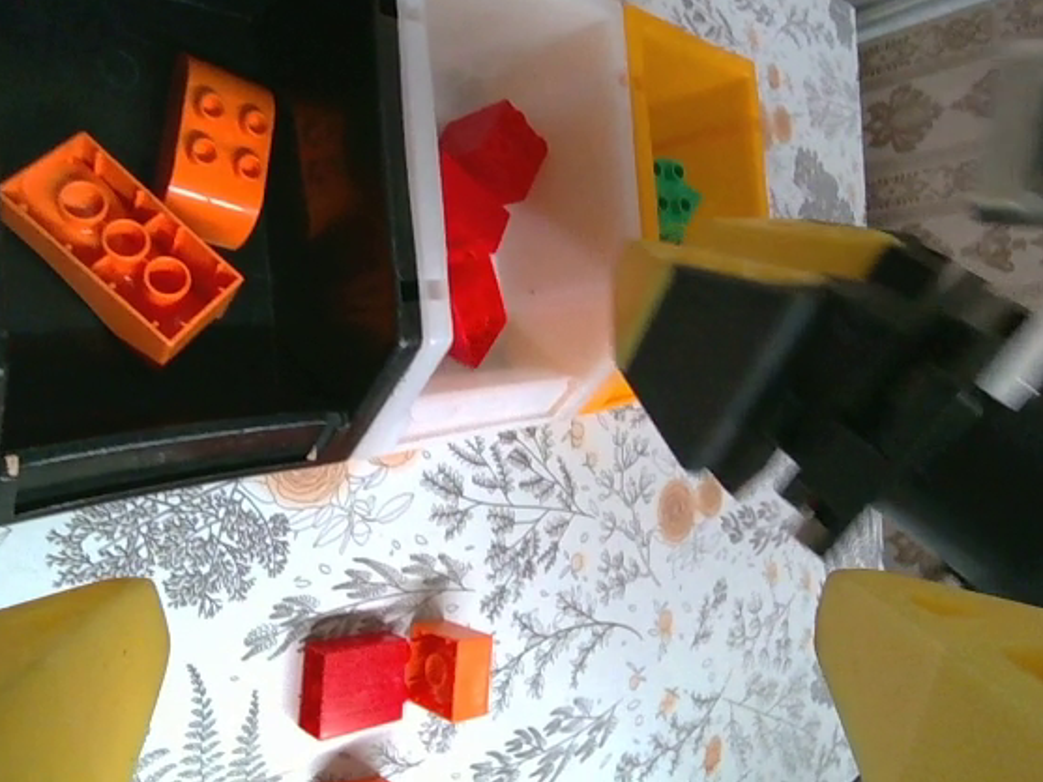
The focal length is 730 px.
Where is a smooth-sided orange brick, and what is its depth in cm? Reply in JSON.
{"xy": [450, 655], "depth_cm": 28.8}
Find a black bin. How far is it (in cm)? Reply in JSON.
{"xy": [64, 0], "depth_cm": 23.2}
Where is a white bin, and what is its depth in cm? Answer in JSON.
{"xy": [497, 28], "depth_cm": 30.3}
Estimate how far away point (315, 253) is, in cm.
25.5
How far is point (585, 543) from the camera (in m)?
0.393
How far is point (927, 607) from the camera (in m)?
0.078
